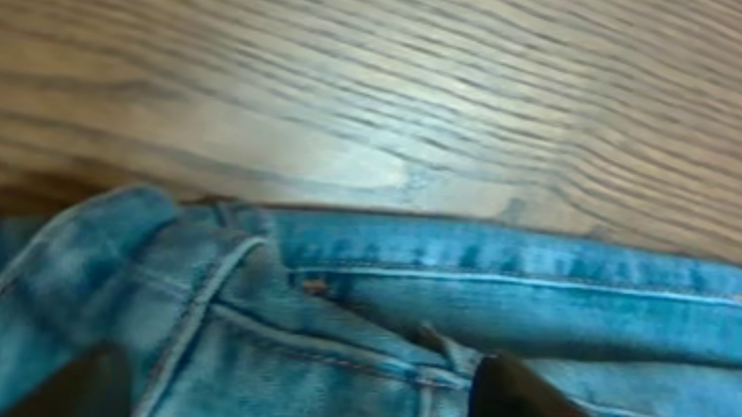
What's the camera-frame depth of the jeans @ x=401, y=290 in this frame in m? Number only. 0.200
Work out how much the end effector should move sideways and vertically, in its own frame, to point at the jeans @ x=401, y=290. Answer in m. right 0.029; down 0.056
